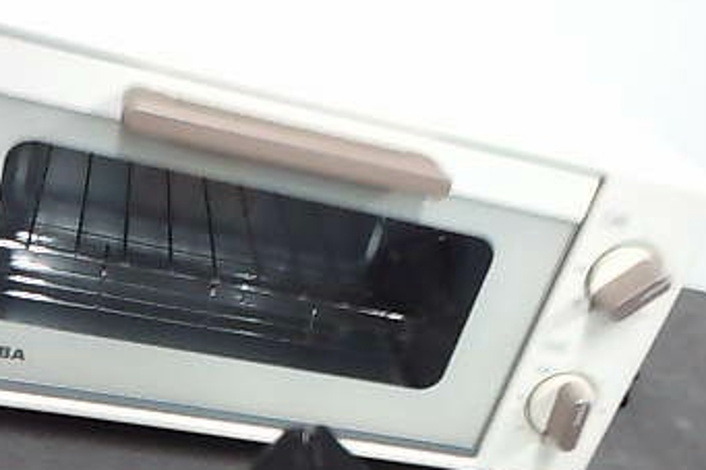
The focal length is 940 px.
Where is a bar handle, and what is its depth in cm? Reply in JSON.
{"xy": [158, 116], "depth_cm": 35.7}
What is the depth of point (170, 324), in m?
0.435
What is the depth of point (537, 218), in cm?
42.6
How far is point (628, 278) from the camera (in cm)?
43.6
